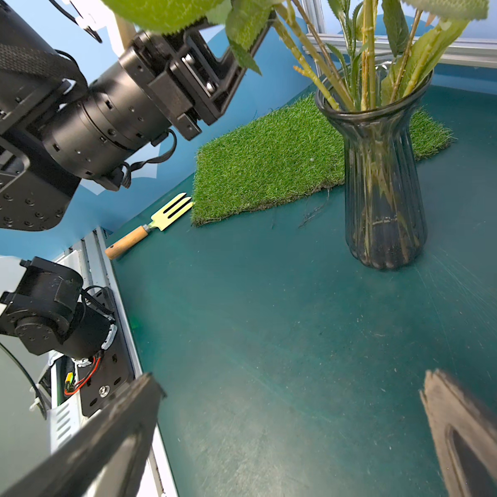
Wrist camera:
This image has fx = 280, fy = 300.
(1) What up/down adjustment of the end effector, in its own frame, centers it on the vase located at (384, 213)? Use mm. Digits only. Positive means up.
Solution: -28
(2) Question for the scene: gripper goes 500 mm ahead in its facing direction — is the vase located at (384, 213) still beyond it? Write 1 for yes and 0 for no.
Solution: 0
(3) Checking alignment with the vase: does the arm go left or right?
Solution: right
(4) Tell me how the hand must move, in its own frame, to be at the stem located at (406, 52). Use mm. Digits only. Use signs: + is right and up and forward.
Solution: +103, +115, +222
